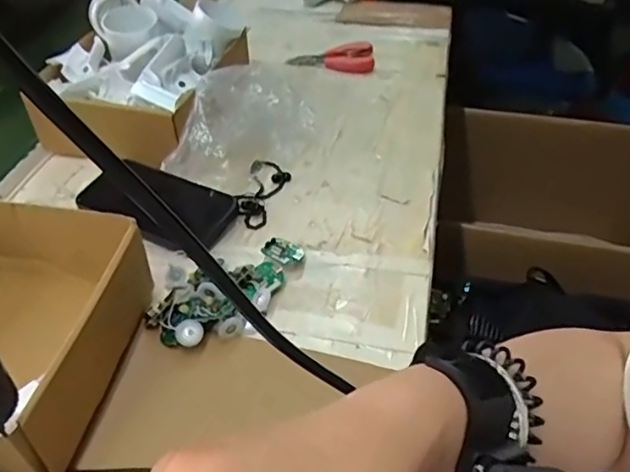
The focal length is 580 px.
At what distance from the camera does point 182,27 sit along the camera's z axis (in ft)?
2.208

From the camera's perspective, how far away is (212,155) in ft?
1.844

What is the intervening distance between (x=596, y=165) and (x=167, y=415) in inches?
36.75

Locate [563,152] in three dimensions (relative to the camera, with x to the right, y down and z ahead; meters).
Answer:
(0.458, -0.154, 1.070)

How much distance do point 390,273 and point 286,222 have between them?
0.378 feet

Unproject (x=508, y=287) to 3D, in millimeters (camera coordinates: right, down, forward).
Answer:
(245, 65, 736)

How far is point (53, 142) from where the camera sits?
0.627 meters

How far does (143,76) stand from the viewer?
592 mm

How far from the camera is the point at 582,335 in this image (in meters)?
0.329

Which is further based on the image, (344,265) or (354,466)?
(344,265)

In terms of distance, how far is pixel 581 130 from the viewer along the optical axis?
3.358ft

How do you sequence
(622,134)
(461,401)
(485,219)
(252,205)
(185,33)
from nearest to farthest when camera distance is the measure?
(461,401)
(252,205)
(185,33)
(622,134)
(485,219)

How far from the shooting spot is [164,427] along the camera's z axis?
399mm

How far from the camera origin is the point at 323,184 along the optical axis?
22.72 inches

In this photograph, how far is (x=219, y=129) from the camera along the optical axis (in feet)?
1.899

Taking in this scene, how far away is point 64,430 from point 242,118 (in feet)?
1.136

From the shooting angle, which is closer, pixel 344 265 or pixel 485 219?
pixel 344 265

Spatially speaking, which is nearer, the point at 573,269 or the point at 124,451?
the point at 124,451

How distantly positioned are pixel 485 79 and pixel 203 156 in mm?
1026

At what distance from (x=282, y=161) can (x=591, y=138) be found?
2.220ft

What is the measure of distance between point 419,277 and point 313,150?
0.670 feet

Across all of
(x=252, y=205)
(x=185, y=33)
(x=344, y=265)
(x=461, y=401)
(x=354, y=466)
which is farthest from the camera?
(x=185, y=33)

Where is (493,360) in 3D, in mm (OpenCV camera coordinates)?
(84, 59, 272)
